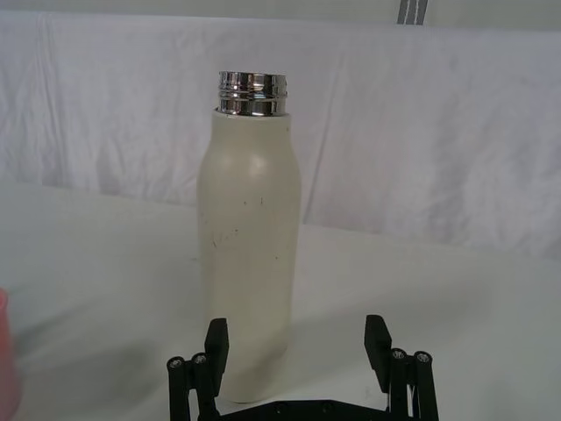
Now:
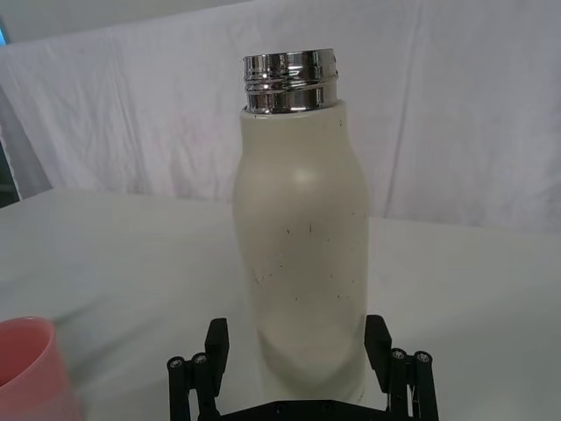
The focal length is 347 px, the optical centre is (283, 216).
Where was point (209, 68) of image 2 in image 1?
[150, 71]
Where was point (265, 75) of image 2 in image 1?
[235, 87]
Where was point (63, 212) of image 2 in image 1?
out of view
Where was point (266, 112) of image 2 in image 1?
[234, 113]
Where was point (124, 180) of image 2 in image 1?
[40, 171]
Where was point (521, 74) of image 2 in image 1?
[414, 115]
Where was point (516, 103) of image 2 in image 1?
[410, 136]
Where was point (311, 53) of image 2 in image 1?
[271, 77]
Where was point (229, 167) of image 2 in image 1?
[161, 168]
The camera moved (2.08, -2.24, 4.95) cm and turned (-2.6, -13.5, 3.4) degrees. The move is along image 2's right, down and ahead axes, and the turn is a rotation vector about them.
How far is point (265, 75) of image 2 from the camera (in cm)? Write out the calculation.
Match in image 1: (235, 87)
Lens distortion: small
Corrected for the turn = (235, 87) rotated by (2.6, 13.5, -3.4) degrees = (309, 70)
Shift in x = 309 − 265 = 44 px
Pixels from centre = 309 − 283 = 26 px
Depth = (focal length × move right − pixels from centre × move ahead) ÷ shift = (347 × 2.08 − 26 × 4.95) ÷ 44 = (721.76 − 128.7) ÷ 44 = 593.06 ÷ 44 = 13.5 cm
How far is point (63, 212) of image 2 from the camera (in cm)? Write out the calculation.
Match in image 1: out of view, so can't triangulate
Estimated depth ≈ 67.1 cm
